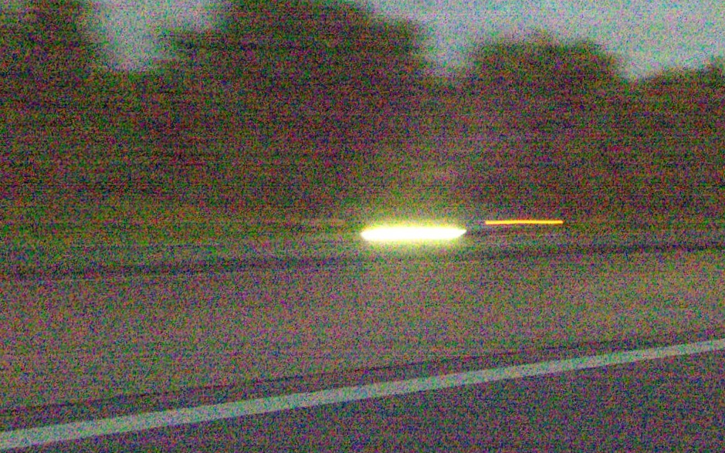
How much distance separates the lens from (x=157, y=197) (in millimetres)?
29750

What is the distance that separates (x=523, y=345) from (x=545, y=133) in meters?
31.0

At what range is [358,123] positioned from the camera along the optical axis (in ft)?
106

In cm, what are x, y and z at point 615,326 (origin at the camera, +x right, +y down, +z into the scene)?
(247, 94, 723)

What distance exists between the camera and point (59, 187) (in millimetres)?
28920

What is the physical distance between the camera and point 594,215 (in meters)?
37.2

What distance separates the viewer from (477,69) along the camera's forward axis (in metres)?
35.8

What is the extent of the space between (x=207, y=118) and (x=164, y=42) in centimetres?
385

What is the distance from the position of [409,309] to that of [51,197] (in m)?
24.3

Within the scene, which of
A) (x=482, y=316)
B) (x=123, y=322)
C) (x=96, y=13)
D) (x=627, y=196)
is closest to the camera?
(x=123, y=322)

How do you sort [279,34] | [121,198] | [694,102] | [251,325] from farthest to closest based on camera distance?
1. [694,102]
2. [279,34]
3. [121,198]
4. [251,325]

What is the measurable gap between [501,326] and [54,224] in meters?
23.4

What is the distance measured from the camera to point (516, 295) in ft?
22.5

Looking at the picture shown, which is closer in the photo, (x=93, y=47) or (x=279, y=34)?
(x=93, y=47)

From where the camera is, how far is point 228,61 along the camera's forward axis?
3158 cm

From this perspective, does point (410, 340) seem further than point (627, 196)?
No

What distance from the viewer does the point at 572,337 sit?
690 cm

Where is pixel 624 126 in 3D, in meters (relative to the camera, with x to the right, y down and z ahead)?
(13.86, -5.03, 38.78)

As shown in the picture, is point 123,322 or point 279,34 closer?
point 123,322

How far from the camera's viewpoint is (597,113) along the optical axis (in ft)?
126

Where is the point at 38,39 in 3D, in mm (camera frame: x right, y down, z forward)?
(-11524, -6496, 28539)

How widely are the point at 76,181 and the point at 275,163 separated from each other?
23.4 ft

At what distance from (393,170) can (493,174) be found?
529 centimetres
